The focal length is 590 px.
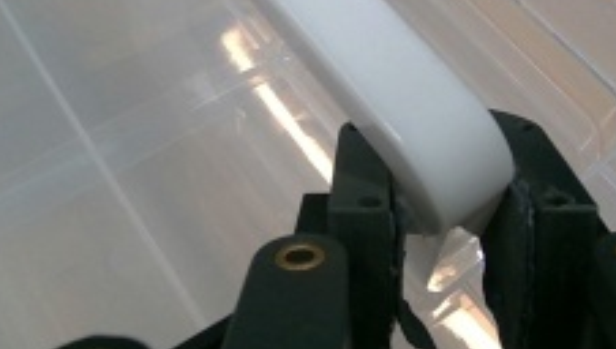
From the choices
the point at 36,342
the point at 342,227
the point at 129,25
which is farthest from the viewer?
the point at 129,25

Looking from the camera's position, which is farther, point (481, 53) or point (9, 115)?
point (481, 53)

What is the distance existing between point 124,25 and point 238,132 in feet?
0.32

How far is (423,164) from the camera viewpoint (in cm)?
8.8

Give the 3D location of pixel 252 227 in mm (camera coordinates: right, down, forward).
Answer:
(-26, 25, 294)

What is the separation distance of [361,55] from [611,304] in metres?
0.05

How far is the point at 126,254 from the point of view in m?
0.29

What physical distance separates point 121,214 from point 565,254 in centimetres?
25.2

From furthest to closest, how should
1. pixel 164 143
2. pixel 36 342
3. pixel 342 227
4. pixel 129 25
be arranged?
pixel 129 25 > pixel 164 143 > pixel 36 342 > pixel 342 227

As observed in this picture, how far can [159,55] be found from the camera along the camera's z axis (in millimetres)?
336

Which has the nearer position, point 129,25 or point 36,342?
point 36,342

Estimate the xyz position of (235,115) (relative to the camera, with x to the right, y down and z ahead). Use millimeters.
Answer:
(-37, -32, 320)

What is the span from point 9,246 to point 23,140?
2.15 inches

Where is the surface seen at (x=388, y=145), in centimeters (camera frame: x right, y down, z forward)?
(1.3, -0.4, 9.1)

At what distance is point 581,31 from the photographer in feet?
1.18

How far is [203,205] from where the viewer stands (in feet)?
0.98

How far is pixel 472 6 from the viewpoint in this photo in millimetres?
367

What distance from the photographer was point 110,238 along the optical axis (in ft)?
0.96

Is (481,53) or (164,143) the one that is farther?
(481,53)

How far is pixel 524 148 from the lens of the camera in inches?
3.67

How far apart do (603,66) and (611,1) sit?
0.201 ft

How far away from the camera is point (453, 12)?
14.34 inches

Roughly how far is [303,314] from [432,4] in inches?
13.23
